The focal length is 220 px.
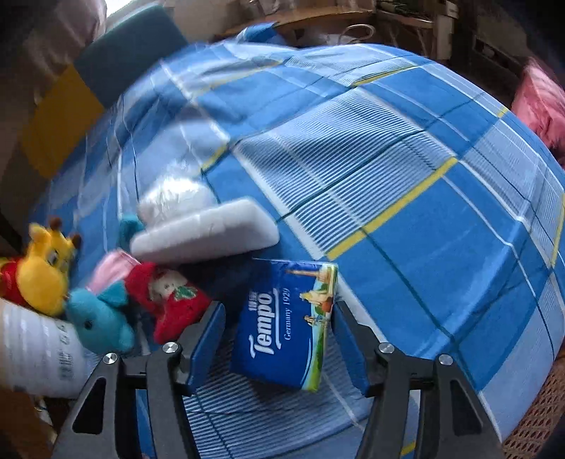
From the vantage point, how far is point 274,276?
12.5 cm

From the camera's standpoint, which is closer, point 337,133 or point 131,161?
point 337,133

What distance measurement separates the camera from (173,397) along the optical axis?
0.048 meters

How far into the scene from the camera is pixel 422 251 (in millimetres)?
128

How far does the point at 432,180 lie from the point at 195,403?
0.874 ft

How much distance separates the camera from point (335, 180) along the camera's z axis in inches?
6.65

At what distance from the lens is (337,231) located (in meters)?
0.153

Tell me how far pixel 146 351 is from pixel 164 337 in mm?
66

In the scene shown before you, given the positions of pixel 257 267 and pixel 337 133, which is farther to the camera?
pixel 337 133

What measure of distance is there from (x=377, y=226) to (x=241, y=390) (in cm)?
15.3

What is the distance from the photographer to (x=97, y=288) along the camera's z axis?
6.13 inches

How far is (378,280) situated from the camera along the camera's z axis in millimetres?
131

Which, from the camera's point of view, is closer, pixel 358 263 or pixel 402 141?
pixel 358 263

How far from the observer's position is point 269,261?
0.131m

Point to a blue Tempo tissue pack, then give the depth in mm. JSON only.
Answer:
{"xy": [288, 320], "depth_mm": 113}

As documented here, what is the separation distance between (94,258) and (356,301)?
1.073ft

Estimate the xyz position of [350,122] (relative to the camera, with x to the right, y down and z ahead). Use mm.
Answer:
(74, -127, 186)

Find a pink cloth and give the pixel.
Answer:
(540,106)

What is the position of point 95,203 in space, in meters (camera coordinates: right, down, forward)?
(-0.342, -0.081, 0.294)
